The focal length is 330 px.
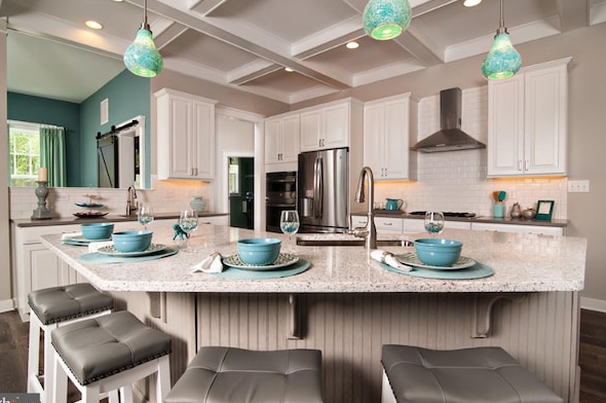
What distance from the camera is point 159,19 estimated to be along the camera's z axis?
10.6 feet

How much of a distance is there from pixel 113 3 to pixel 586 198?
488cm

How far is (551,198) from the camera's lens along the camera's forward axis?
11.2 feet

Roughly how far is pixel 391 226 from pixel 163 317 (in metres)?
3.01

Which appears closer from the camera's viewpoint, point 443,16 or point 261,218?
point 443,16

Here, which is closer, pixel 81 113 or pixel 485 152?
pixel 485 152

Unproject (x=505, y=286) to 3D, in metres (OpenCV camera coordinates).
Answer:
(0.58, 0.24, 0.95)

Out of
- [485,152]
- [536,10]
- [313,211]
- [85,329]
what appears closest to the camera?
[85,329]

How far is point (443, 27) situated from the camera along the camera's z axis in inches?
139

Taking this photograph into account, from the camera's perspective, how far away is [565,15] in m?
3.01

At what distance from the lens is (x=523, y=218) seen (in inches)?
135

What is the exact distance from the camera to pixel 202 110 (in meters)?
4.26

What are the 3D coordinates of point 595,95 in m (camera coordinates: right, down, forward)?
(2.82, -1.03, 3.19)

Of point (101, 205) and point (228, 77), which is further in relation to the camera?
point (228, 77)

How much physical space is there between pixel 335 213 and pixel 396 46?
216 cm

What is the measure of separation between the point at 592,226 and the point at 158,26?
4.74m

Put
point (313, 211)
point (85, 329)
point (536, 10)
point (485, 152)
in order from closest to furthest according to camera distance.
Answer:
point (85, 329), point (536, 10), point (485, 152), point (313, 211)

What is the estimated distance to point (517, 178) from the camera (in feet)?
11.8

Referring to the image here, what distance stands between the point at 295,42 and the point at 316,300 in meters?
3.41

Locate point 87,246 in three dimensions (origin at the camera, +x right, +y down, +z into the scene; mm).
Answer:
(-1047, 217, 1575)

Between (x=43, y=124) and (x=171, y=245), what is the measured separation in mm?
4326

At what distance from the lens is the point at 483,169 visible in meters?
3.84

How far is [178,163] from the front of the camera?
13.2 ft
